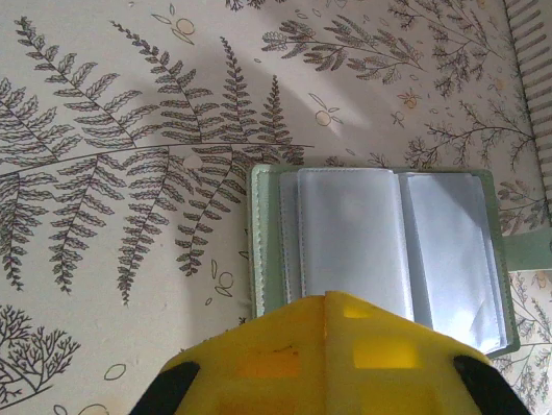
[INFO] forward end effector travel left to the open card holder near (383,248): 7.5 cm
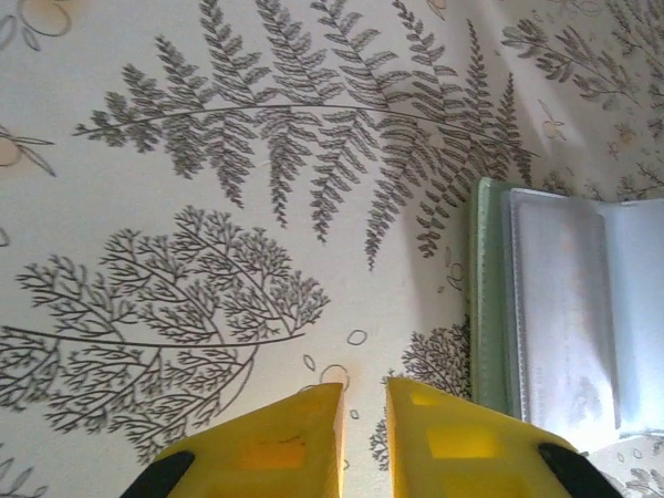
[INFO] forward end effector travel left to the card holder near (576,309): 6.6 cm
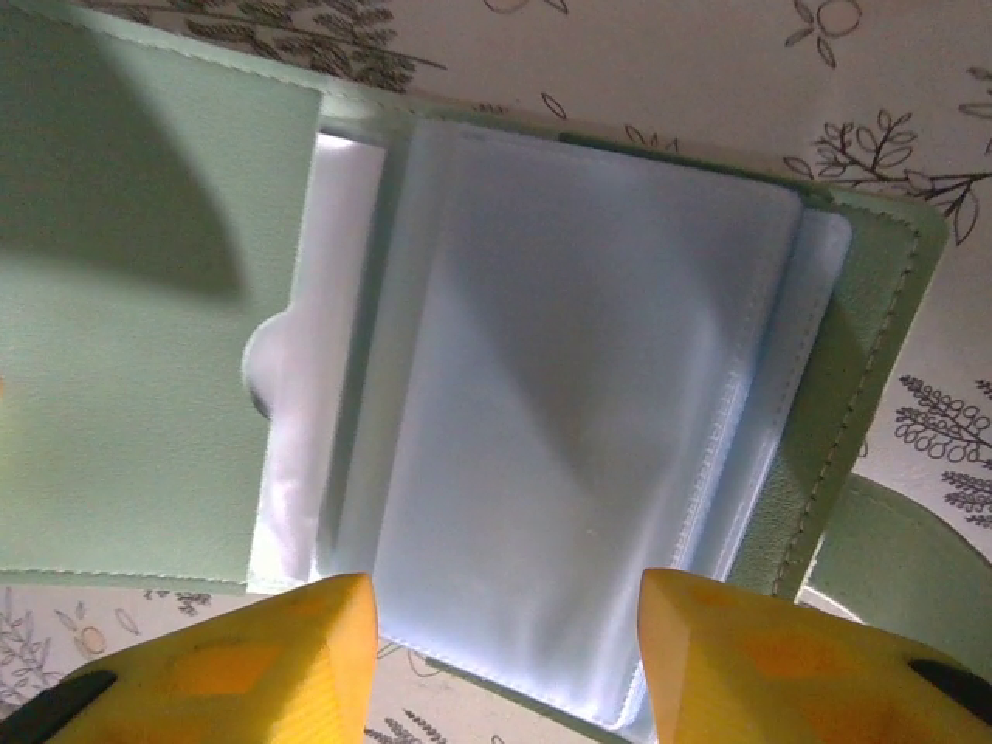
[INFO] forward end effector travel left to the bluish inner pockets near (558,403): 1.7 cm
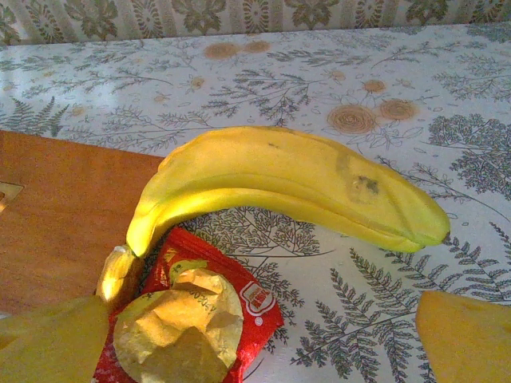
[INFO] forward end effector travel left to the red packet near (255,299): 4.3 cm
